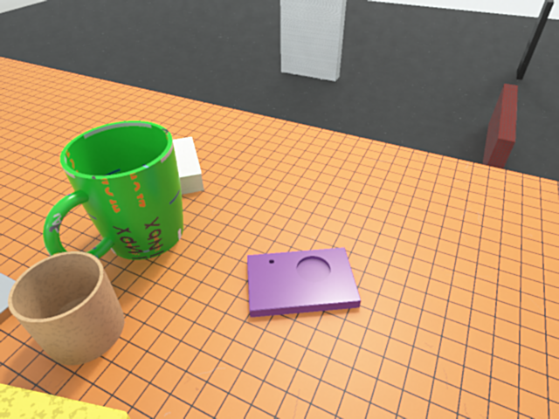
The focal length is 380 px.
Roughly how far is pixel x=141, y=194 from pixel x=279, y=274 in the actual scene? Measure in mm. 120 millimeters
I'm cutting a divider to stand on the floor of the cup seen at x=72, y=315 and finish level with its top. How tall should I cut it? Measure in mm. 45 millimeters
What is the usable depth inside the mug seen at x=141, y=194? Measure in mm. 89 millimeters
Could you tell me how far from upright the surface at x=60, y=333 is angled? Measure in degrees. 1°
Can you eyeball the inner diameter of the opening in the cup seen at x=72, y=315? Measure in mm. 51 millimeters
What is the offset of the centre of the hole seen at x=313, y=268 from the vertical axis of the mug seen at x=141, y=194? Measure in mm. 156 millimeters
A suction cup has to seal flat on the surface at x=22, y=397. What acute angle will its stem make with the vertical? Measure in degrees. 0°
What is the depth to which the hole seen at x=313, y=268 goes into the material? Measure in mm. 4 millimeters
